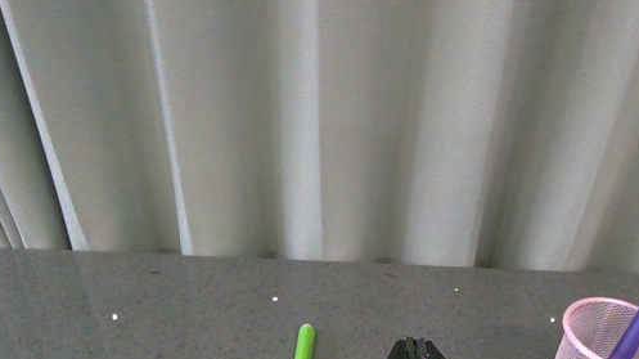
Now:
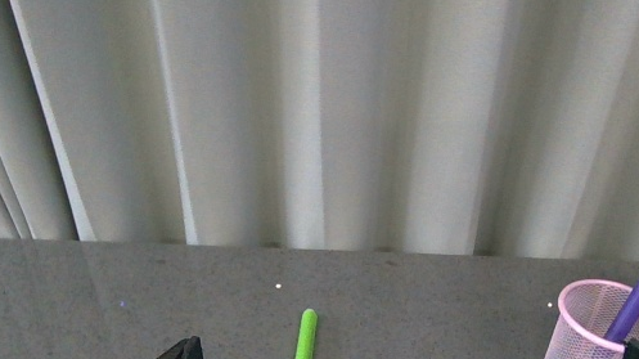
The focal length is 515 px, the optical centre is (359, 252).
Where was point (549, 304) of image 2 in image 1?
[552, 319]
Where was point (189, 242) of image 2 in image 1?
[184, 252]
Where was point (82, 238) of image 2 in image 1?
[75, 248]
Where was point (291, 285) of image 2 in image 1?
[288, 297]
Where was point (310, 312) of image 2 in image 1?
[307, 326]
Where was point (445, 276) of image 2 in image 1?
[445, 288]
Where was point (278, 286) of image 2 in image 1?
[275, 299]
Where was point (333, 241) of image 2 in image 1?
[331, 252]
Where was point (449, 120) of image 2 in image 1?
[450, 130]
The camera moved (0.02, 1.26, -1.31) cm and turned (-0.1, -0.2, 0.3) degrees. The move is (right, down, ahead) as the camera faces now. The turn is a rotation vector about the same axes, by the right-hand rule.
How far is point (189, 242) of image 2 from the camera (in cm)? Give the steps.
In image 1: (184, 252)
Lens distortion: small
Without the rotation = (184, 252) rotated by (0.1, 0.2, -0.3) degrees = (186, 252)
Shift in y = 252 - 242 = 10 px
Pixels from centre = 252 - 252 = 0 px
Depth = (focal length * move down - pixels from centre * move ahead) / shift = (515 * 1.26 - 0 * (-1.31)) / 10 = (648.9 - 0) / 10 = 648.9 / 10 = 64.9 cm
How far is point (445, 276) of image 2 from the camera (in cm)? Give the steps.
In image 1: (445, 288)
Lens distortion: small
Without the rotation = (445, 288) rotated by (0.1, 0.2, -0.3) degrees = (447, 287)
Shift in y = 287 - 276 = 11 px
Pixels from centre = 287 - 252 = 35 px
Depth = (focal length * move down - pixels from centre * move ahead) / shift = (515 * 1.26 - 35 * (-1.31)) / 11 = (648.9 - (-45.85)) / 11 = 694.75 / 11 = 63.2 cm
